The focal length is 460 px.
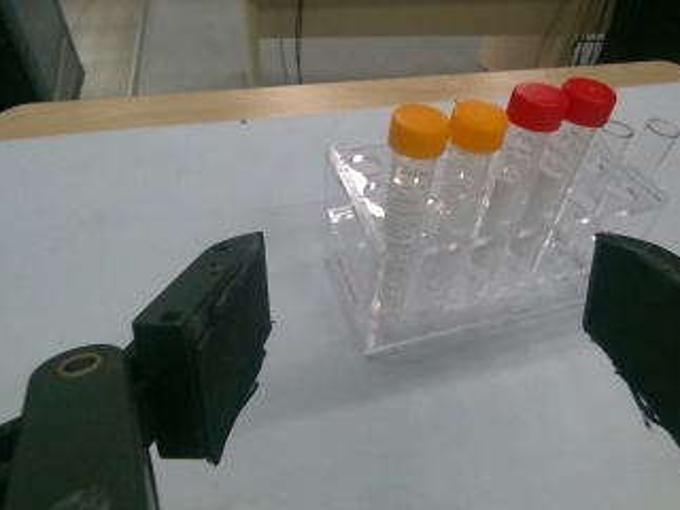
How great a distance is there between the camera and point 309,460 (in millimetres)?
193

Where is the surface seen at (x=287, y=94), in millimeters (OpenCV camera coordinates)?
(-52, -163, 473)

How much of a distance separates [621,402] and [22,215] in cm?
35.5

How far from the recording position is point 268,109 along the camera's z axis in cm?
44.9

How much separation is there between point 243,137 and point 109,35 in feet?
7.89

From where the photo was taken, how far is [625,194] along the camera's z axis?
213 mm

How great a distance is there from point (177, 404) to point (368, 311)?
149mm

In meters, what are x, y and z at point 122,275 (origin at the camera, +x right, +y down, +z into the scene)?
(-0.119, 0.011, 0.265)

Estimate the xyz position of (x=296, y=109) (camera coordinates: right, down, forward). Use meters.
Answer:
(-0.041, -0.141, 0.451)

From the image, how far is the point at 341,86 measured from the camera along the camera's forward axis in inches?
19.35

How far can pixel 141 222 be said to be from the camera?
29.8 centimetres

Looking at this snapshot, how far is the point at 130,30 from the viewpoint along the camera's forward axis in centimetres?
238.0

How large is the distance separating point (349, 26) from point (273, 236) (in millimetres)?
1395

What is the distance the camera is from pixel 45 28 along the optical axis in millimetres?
1443

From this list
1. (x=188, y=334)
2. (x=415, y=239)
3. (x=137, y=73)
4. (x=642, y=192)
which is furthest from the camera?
(x=137, y=73)

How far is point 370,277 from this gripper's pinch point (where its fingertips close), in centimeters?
9.0

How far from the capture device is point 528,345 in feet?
0.78

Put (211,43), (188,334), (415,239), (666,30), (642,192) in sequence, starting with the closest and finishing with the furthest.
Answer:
1. (188,334)
2. (415,239)
3. (642,192)
4. (666,30)
5. (211,43)

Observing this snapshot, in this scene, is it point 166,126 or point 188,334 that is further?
point 166,126

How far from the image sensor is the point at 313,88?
486 mm

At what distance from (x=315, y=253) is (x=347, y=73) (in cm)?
199.8

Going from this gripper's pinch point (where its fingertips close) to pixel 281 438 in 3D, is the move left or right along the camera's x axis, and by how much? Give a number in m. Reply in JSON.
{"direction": "left", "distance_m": 0.044}

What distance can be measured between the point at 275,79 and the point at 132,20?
1313mm

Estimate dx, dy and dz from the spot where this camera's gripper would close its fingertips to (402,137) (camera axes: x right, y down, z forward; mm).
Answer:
(2, -43, 47)

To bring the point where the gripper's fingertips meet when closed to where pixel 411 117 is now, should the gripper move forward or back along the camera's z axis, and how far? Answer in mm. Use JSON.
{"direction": "forward", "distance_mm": 48}

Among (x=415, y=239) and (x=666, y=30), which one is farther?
(x=666, y=30)

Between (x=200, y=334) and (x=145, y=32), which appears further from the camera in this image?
(x=145, y=32)
